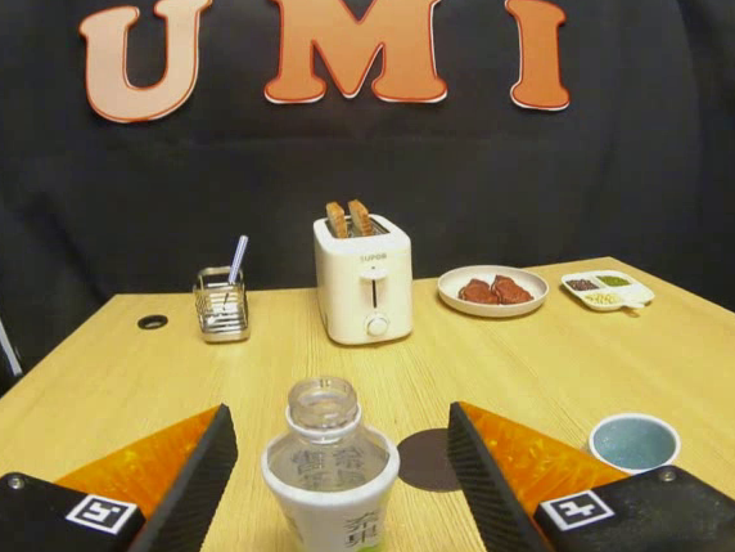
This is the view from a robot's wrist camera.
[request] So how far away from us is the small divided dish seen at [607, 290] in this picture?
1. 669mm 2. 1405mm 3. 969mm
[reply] 1. 669mm
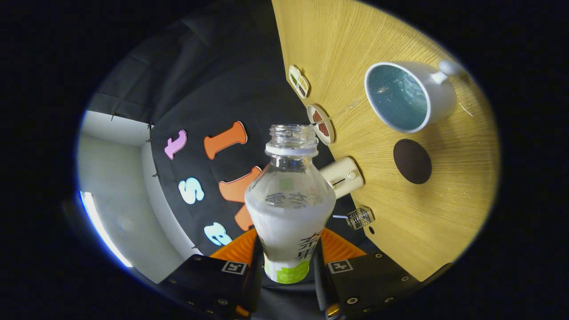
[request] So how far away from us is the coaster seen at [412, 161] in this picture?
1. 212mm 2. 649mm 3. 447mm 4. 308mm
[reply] 1. 212mm
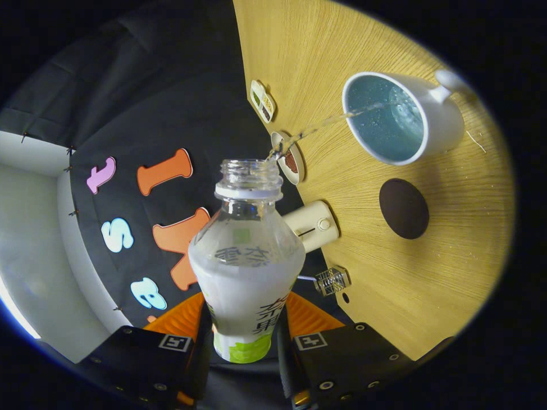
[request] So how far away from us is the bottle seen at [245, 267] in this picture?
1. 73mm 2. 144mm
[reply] 1. 73mm
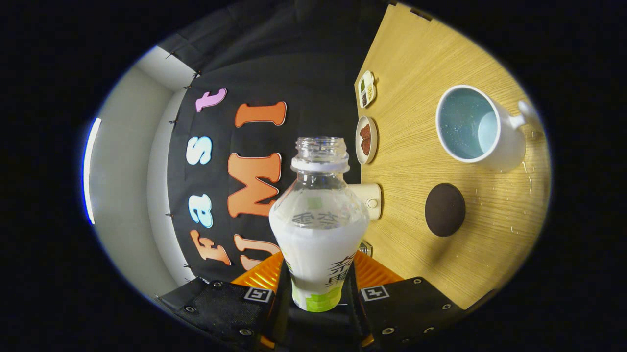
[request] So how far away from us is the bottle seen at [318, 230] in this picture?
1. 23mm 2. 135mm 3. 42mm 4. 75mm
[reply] 4. 75mm
